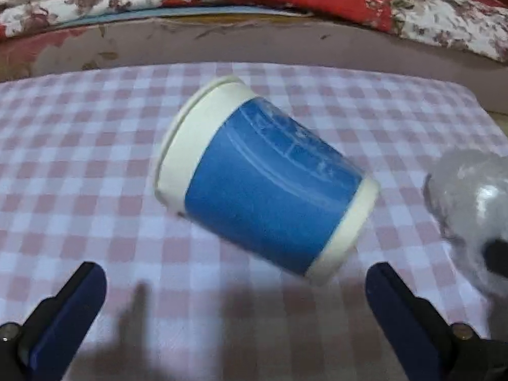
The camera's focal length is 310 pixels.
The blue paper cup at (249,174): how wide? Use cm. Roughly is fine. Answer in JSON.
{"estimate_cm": 6}
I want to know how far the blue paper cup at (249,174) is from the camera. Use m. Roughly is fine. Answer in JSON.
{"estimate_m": 0.11}
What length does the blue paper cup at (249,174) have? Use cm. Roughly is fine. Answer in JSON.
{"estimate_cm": 8}
